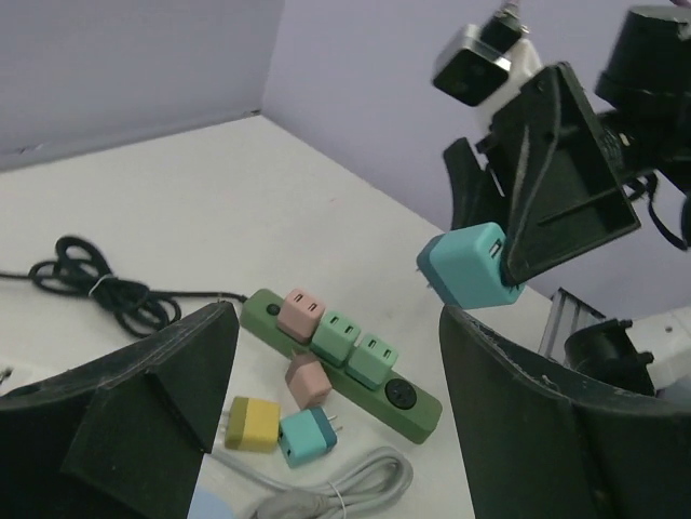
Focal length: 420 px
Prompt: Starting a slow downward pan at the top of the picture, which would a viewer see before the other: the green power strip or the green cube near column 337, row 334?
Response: The green cube.

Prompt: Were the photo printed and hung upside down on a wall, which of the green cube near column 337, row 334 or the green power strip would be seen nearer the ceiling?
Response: The green power strip.

